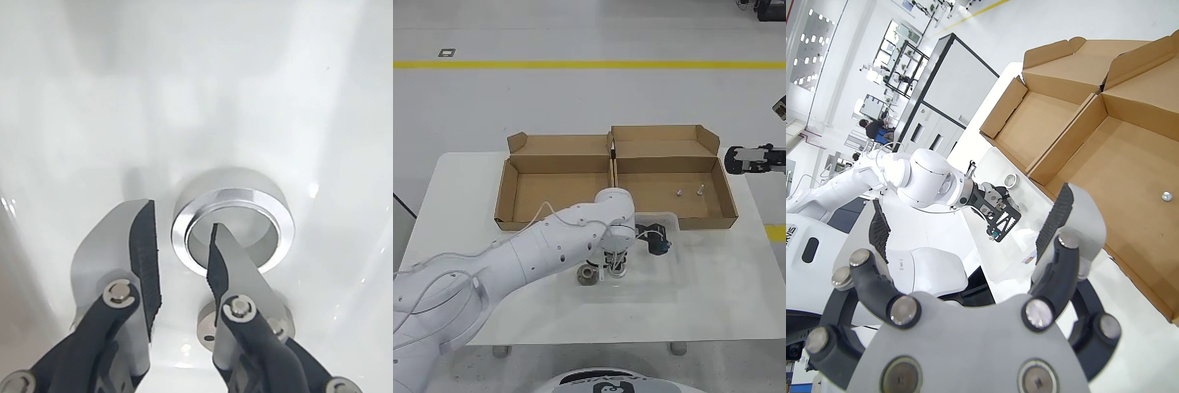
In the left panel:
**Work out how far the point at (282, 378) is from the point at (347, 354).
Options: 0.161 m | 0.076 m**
0.161 m

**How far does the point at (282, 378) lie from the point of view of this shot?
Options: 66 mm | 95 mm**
66 mm

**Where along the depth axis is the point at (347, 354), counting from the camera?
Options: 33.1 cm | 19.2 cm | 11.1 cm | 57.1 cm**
19.2 cm

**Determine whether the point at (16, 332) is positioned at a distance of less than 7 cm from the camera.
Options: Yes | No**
No

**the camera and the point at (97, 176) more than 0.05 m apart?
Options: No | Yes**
Yes

